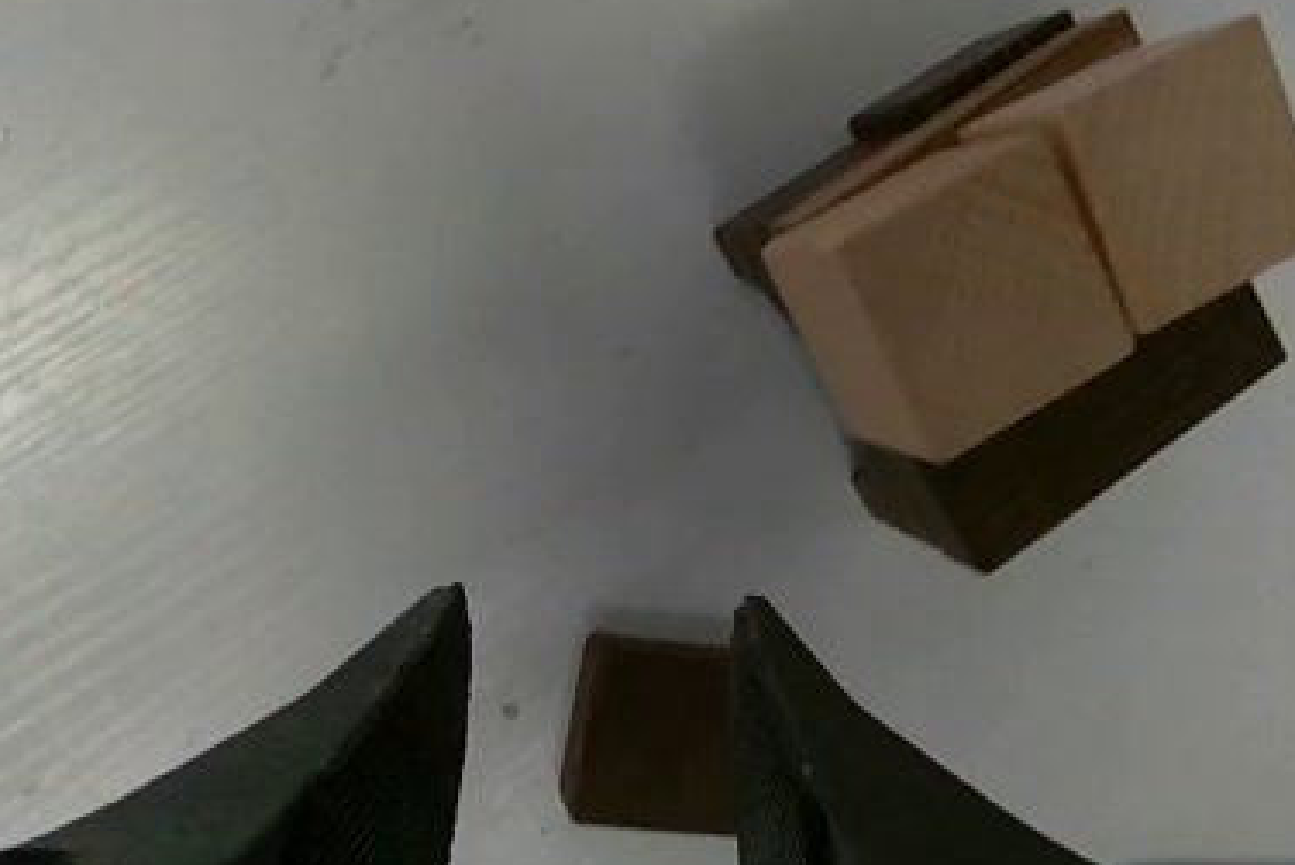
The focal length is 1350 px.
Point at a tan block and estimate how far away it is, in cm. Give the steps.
Position in the image: (1183, 143)
Opposite edges: (1105, 65), (1211, 296)
Apparent size = sqrt((1211 - 1105)**2 + (296 - 65)**2) = 254 px
True size ~ 3.1 cm
Depth = focal length * true size / apparent size = 1350 * 3.1 / 254 = 16.5 cm
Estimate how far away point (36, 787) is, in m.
0.216
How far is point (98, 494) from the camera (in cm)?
21.2
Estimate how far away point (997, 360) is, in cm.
16.3
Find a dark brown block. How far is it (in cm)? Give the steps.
Position in the image: (645, 735)
Opposite edges: (645, 829), (663, 644)
Apparent size = sqrt((663 - 645)**2 + (829 - 644)**2) = 186 px
True size ~ 3.1 cm
Depth = focal length * true size / apparent size = 1350 * 3.1 / 186 = 22.5 cm
